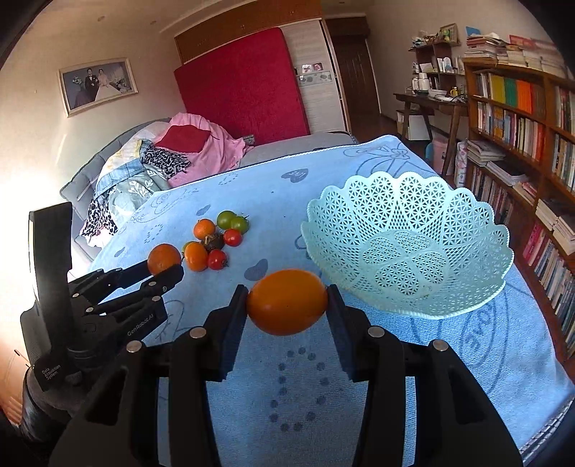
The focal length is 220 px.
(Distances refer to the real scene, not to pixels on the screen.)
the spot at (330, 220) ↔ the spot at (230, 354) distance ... 0.193 m
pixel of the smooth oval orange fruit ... (288, 302)
